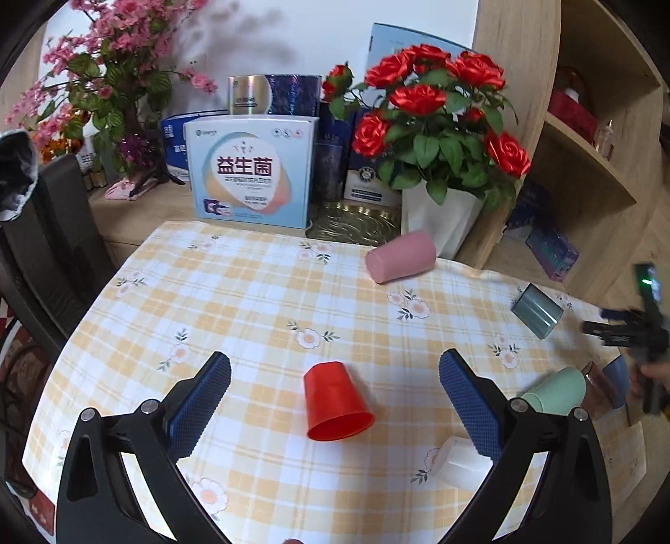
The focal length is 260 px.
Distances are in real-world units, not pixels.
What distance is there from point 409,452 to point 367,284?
26.0 centimetres

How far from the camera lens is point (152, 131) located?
0.551 m

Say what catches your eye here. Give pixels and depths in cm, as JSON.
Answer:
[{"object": "red roses", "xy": [431, 121], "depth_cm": 27.2}, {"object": "checked tablecloth", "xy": [259, 301], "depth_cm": 35.4}]

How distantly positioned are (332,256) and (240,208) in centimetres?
24.5

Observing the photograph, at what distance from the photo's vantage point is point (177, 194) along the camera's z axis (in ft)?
2.088

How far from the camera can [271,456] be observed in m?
0.206

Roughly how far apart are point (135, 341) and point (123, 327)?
0.131ft

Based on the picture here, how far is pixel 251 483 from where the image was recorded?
0.590ft

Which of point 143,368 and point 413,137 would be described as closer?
point 143,368

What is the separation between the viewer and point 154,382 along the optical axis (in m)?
0.235

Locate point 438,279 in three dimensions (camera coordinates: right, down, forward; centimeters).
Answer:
(18.8, 0.2, 43.5)

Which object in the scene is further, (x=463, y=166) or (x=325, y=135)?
(x=325, y=135)

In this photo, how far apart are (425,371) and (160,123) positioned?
917 mm

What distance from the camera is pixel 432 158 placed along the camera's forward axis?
0.895 ft

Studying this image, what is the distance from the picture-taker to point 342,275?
41.8cm

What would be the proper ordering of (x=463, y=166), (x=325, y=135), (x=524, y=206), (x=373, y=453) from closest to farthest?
1. (x=373, y=453)
2. (x=463, y=166)
3. (x=325, y=135)
4. (x=524, y=206)

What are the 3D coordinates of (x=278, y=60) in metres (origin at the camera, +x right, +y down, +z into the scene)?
(-0.153, -0.607, 0.514)

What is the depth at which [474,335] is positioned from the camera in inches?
13.93
